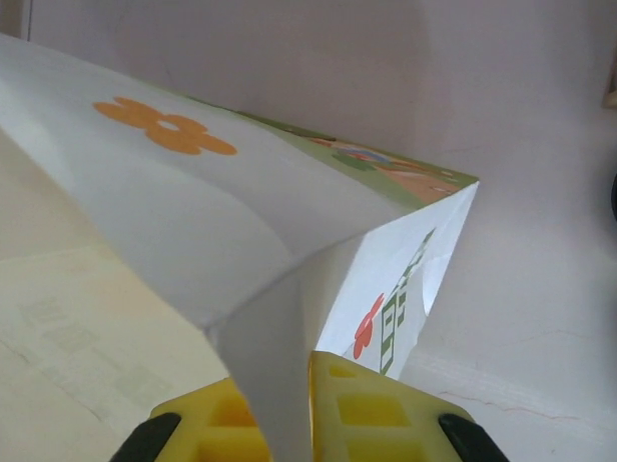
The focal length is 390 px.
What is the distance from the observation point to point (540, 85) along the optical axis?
27.0 cm

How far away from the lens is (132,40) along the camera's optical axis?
14.90 inches

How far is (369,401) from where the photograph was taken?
7.1 centimetres

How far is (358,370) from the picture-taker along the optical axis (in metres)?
0.080

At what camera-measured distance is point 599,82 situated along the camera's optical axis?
25.8cm

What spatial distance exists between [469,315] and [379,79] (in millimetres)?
195

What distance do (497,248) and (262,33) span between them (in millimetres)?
257

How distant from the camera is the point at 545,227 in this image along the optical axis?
0.278 m

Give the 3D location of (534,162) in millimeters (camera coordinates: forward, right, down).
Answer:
(276, 158, -48)

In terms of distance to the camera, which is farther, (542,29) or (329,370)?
(542,29)

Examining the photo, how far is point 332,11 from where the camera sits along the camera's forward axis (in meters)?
0.311

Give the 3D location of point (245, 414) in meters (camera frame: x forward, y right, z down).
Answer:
(0.072, -0.012, 0.034)

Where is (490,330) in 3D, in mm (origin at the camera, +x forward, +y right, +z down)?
(298, 138, 76)

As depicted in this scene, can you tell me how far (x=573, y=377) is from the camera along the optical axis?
0.925 ft

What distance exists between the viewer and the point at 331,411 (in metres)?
0.065

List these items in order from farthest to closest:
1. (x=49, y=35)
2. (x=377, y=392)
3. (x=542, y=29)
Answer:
(x=49, y=35), (x=542, y=29), (x=377, y=392)

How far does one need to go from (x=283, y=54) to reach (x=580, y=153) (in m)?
0.234

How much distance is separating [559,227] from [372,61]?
7.22 inches

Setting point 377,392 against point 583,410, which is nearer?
point 377,392

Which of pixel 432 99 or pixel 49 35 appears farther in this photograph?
pixel 49 35

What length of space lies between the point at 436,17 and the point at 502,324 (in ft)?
0.763

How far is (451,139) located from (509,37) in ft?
0.253

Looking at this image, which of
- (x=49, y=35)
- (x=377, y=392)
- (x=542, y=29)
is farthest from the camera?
(x=49, y=35)
